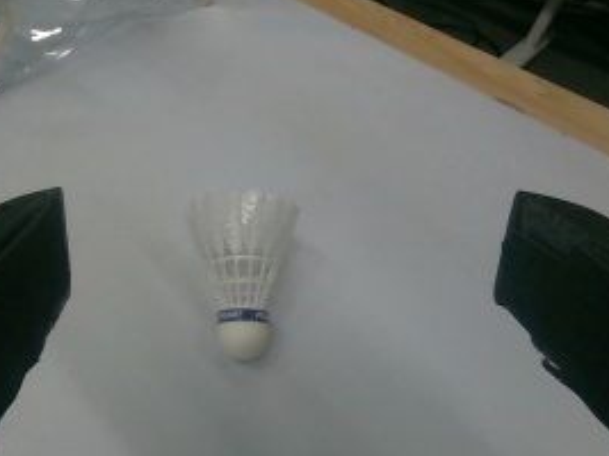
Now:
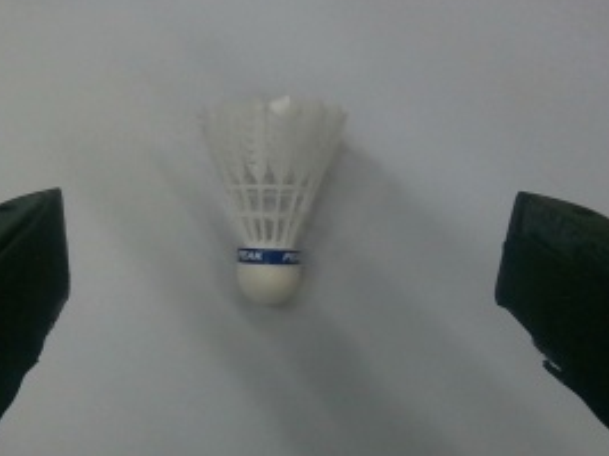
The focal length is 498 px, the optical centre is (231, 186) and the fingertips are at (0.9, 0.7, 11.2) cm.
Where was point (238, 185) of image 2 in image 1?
[218, 259]
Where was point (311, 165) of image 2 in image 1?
[274, 242]
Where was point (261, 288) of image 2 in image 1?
[238, 343]
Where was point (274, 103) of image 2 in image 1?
[246, 194]
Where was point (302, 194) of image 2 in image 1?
[268, 265]
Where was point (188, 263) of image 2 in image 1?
[174, 332]
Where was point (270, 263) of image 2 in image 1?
[245, 320]
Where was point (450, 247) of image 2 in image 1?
[392, 312]
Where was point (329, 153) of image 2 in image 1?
[287, 239]
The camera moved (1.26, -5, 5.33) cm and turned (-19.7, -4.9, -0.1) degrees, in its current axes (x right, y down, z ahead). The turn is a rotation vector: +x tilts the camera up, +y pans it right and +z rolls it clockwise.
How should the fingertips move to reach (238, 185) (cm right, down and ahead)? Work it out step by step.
Same point in image 1: (218, 259)
Lens distortion: small
Without the rotation = (218, 259) rotated by (19.7, 4.9, 0.1) degrees = (261, 86)
Disparity in y = 86 - 185 = -99 px
Pixels from centre = 86 - 186 = -100 px
Depth = (focal length * move down - pixels from centre * move ahead) / disparity = (498 * (-5) - (-100) * 5.33) / (-99) = (-2490 - (-533)) / (-99) = -1957 / (-99) = 19.8 cm
Right of the camera = (x - centre x) * depth / focal length = (238 - 231) * 19.8 / 498 = 0.3 cm
Down from the camera = (y - centre y) * depth / focal length = (185 - 186) * 19.8 / 498 = 0.0 cm
From the fingertips = (right, down, depth) - fingertips = (0.3, 0.0, 19.8) - (0.9, 0.7, 11.2) = (-0.6, -0.7, 8.6) cm
Between the fingers? no
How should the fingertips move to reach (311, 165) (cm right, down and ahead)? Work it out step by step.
Same point in image 1: (274, 242)
Lens distortion: small
Without the rotation = (274, 242) rotated by (19.7, 4.9, 0.1) degrees = (319, 68)
Disparity in y = 68 - 165 = -97 px
Pixels from centre = 68 - 186 = -118 px
Depth = (focal length * move down - pixels from centre * move ahead) / disparity = (498 * (-5) - (-118) * 5.33) / (-97) = (-2490 - (-628.94)) / (-97) = -1861.06 / (-97) = 19.2 cm
Right of the camera = (x - centre x) * depth / focal length = (311 - 231) * 19.2 / 498 = 3.1 cm
Down from the camera = (y - centre y) * depth / focal length = (165 - 186) * 19.2 / 498 = -0.8 cm
From the fingertips = (right, down, depth) - fingertips = (3.1, -0.8, 19.2) - (0.9, 0.7, 11.2) = (2.2, -1.5, 8.0) cm
Between the fingers? no
